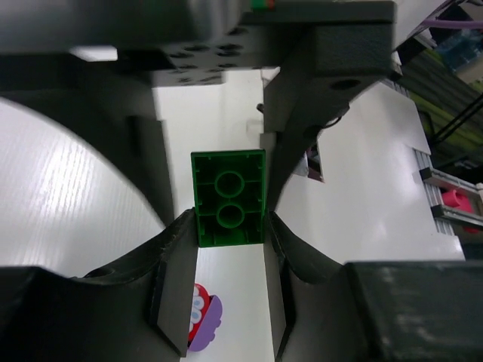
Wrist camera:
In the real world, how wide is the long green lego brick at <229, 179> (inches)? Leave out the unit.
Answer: 1.3
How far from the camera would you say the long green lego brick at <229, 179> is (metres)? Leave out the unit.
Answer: 0.139
